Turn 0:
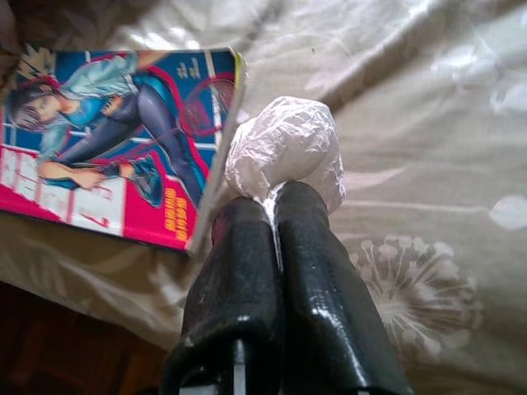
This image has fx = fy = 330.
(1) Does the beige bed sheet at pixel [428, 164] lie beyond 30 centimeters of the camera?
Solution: no
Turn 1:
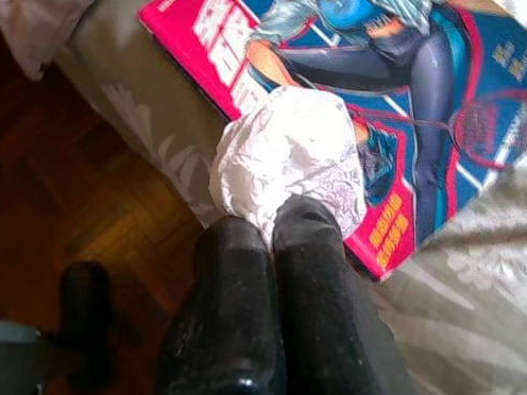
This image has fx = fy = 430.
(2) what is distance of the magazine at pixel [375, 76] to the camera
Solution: roughly 22.8 centimeters
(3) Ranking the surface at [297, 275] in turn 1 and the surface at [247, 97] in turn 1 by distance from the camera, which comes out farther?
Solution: the surface at [247, 97] in turn 1
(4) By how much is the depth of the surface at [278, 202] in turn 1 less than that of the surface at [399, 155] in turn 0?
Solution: 11.2 centimeters
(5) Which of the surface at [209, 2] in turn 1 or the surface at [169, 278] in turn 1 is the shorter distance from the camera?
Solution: the surface at [209, 2] in turn 1
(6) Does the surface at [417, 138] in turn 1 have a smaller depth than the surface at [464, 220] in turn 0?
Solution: no
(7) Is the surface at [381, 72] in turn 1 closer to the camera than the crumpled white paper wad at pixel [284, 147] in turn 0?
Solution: no
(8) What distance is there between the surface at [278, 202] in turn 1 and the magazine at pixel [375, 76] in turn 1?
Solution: roughly 15.9 centimeters
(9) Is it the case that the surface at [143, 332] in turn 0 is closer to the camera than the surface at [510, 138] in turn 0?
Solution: no
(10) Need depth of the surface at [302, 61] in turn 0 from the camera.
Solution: roughly 24.2 centimeters
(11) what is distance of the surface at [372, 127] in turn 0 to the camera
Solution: roughly 21.5 centimeters
